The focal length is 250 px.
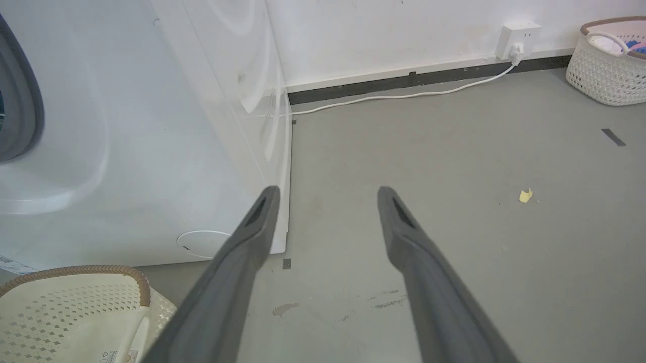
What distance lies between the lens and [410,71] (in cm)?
74.5

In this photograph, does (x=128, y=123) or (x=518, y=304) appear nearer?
(x=128, y=123)

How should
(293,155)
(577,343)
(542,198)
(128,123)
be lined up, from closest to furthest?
(128,123) < (577,343) < (542,198) < (293,155)

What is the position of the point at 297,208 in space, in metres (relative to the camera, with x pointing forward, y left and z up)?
(0.561, 0.052, -0.069)

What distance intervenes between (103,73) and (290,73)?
0.614 metres

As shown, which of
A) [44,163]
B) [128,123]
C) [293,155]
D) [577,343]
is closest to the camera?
[128,123]

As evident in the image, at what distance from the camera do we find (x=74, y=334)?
43.2cm

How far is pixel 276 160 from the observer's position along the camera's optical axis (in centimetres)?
49.0

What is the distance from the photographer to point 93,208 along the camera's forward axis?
1.061ft

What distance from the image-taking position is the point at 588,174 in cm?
51.4

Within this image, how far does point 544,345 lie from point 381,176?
0.401 m

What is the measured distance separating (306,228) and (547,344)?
436mm

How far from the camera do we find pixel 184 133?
0.788 feet

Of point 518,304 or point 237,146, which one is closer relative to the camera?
point 237,146

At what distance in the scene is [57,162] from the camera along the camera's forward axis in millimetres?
286

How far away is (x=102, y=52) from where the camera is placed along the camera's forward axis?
17.9 centimetres

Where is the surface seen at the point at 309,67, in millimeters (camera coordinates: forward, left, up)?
(739, 30, 331)

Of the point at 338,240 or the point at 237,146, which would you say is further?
the point at 338,240

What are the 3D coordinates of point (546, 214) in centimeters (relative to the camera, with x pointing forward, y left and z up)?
(47.4, -45.1, -7.2)

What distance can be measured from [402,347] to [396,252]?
1.255 ft

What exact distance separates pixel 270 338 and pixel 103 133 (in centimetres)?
37.5

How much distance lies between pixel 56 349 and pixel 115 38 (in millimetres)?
571

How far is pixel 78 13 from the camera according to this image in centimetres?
15.9
